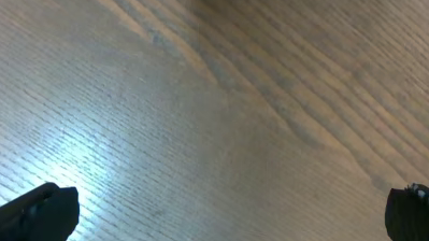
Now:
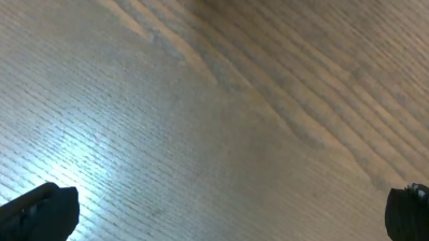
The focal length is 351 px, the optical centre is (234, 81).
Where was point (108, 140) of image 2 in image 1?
[107, 140]
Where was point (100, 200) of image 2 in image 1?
[100, 201]
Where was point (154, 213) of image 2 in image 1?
[154, 214]
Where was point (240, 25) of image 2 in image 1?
[240, 25]
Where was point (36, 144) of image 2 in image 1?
[35, 145]
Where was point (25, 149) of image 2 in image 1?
[24, 149]
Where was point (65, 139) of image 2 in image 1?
[64, 139]
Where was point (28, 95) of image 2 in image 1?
[28, 95]
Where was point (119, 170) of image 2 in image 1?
[119, 171]
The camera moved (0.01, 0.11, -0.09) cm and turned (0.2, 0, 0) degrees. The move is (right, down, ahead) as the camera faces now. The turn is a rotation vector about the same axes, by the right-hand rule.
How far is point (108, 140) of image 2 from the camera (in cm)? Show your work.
Same point in image 1: (107, 140)
Lens distortion: small
With the camera's turn undone = (107, 140) rotated by (-0.2, 0, 0) degrees = (107, 141)
Shift in x = 107 - 108 = -1 px, too small to triangulate
Depth by eye ≈ 26.4 cm
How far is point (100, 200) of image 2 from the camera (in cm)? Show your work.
Same point in image 1: (100, 201)
Lens distortion: small
With the camera's turn undone = (100, 201) rotated by (-0.2, 0, 0) degrees = (100, 202)
Shift in y = 202 - 200 = 2 px, too small to triangulate
Depth by eye ≈ 26.5 cm
